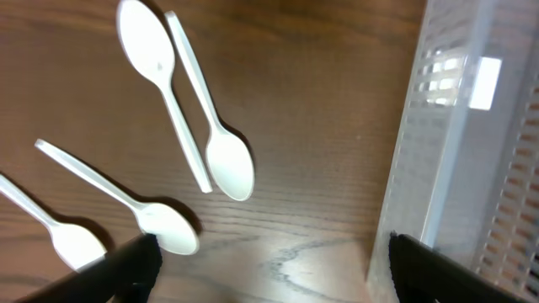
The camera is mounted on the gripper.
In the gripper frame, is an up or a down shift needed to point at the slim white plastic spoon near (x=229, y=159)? down
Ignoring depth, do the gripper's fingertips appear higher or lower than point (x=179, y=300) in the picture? higher
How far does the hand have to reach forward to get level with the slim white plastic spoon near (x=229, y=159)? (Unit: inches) approximately 5.6 inches
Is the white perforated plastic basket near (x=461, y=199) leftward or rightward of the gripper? right
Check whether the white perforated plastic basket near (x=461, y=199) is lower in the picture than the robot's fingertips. no
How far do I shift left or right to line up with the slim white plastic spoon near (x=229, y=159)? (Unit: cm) left by 3.6 centimeters
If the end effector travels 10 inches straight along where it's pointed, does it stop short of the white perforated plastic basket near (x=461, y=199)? no
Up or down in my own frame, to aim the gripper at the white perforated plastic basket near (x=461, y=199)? down
